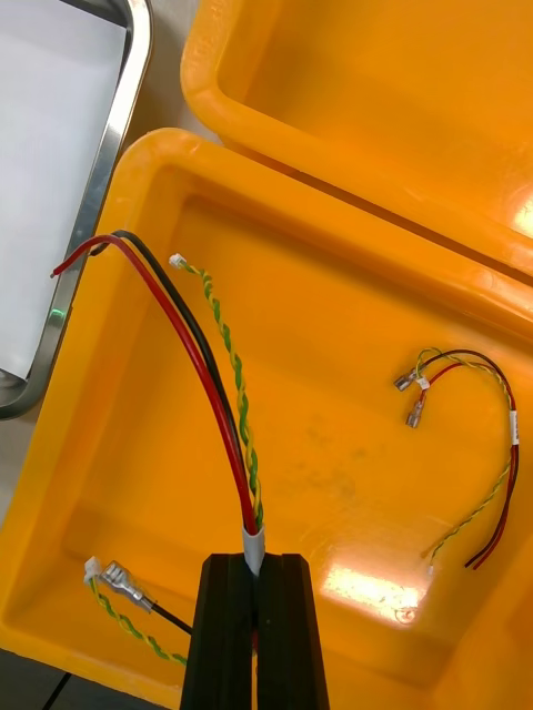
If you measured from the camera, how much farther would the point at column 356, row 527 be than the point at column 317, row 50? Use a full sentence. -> In this image, the point at column 356, row 527 is behind the point at column 317, row 50 by roughly 66 mm.
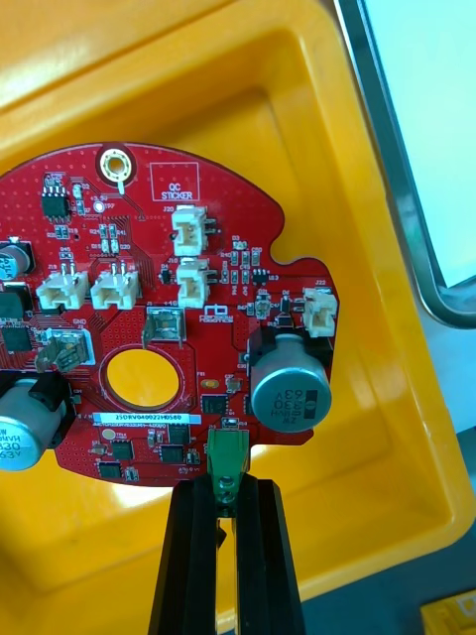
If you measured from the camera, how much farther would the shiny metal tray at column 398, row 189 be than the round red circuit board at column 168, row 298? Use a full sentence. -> In this image, the shiny metal tray at column 398, row 189 is behind the round red circuit board at column 168, row 298 by roughly 114 mm.
